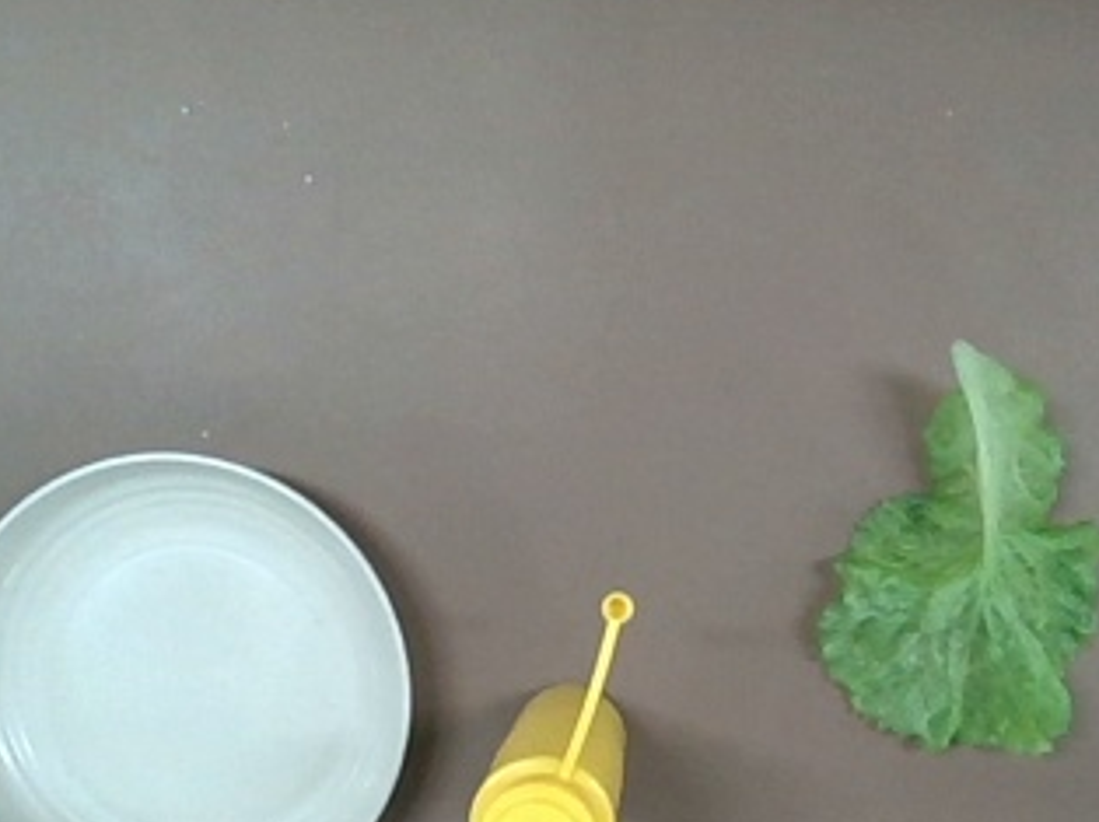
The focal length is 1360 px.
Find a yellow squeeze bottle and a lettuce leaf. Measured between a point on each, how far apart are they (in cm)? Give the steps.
Yellow squeeze bottle: pixel (547, 809), depth ≈ 43.3 cm
Lettuce leaf: pixel (967, 606), depth ≈ 55.7 cm
Difference across the image ≈ 17.1 cm
Depth difference = 55.7 − 43.3 = 12.4 cm
Total distance = √(difference across the image² + depth difference²) = √(17.1² + 12.4²) = 21.1 cm
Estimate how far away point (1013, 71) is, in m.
0.55
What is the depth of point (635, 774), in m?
0.59
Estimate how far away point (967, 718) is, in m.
0.57
